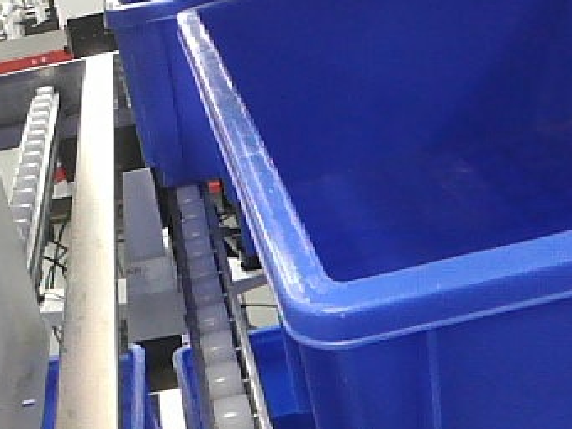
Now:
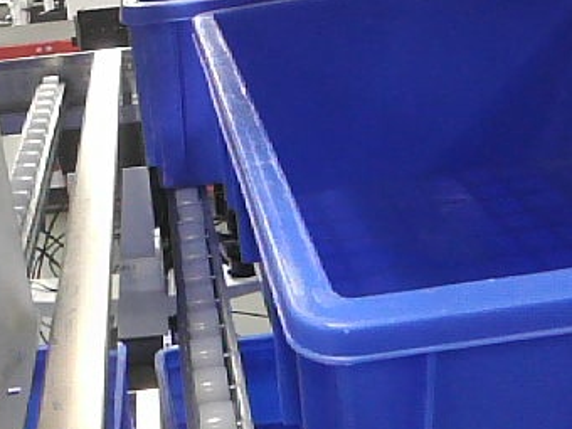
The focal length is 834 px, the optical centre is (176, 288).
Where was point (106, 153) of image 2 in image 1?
[103, 159]
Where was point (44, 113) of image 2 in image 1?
[40, 124]
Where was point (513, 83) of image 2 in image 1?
[505, 50]
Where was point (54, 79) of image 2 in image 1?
[48, 90]
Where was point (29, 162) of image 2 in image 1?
[29, 174]
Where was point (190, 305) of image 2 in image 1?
[198, 302]
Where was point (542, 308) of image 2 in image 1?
[538, 275]
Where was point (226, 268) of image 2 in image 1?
[235, 261]
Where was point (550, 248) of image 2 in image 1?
[556, 212]
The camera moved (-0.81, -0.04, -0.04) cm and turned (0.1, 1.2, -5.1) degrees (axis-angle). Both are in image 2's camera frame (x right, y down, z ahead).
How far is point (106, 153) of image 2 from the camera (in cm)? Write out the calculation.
Match in image 1: (103, 159)
Lens distortion: small
Without the rotation = (103, 159) rotated by (-0.1, -1.2, 5.1) degrees = (97, 153)
Parallax in x = 97 − 106 = -9 px, too small to triangulate
Estimated depth ≈ 80.8 cm
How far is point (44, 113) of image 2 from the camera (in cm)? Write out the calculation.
Match in image 1: (40, 124)
Lens distortion: small
Without the rotation = (40, 124) rotated by (-0.1, -1.2, 5.1) degrees = (37, 113)
Parallax in x = 37 − 44 = -7 px, too small to triangulate
Estimated depth ≈ 106.0 cm
